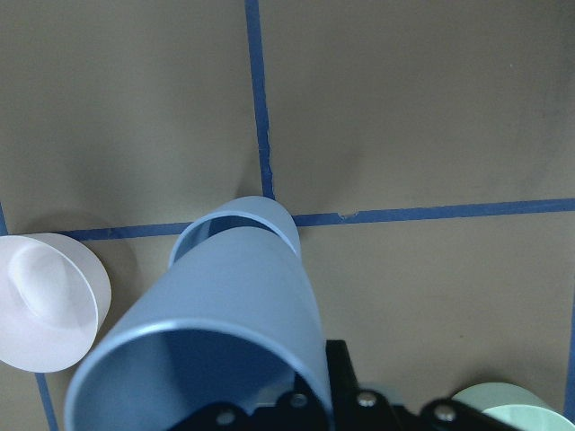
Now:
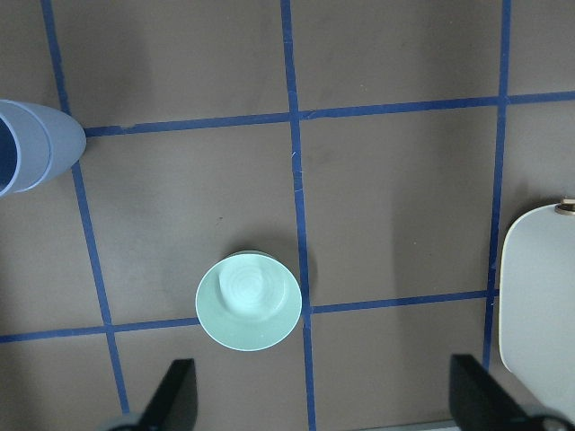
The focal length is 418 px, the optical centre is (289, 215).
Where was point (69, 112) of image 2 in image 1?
[274, 196]
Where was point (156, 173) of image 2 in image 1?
[380, 275]
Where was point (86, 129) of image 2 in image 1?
[295, 217]
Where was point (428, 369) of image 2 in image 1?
out of view
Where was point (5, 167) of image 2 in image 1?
hidden
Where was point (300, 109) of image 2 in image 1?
out of view
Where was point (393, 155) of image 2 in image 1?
out of view
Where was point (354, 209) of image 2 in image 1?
out of view
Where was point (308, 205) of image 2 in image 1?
out of view
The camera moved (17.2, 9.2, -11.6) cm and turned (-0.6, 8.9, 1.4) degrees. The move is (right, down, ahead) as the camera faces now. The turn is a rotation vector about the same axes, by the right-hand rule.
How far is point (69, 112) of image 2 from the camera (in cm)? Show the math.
In image 1: (274, 196)
Lens distortion: small
Without the rotation = (274, 196) rotated by (0.6, -8.9, -1.4) degrees = (208, 192)
Parallax in x = 208 - 69 = 139 px
Pixels from centre = 208 - 289 = -81 px
Depth = (focal length * move right - pixels from centre * move ahead) / parallax = (418 * 17.2 - (-81) * (-11.6)) / 139 = (7189.6 - 939.6) / 139 = 6250 / 139 = 45.0 cm
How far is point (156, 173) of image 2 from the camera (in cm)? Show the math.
In image 1: (380, 275)
Lens distortion: small
Without the rotation = (380, 275) rotated by (0.6, -8.9, -1.4) degrees = (315, 268)
Parallax in x = 315 - 156 = 159 px
Pixels from centre = 315 - 289 = 26 px
Depth = (focal length * move right - pixels from centre * move ahead) / parallax = (418 * 17.2 - 26 * (-11.6)) / 159 = (7189.6 - (-301.6)) / 159 = 7491.2 / 159 = 47.1 cm
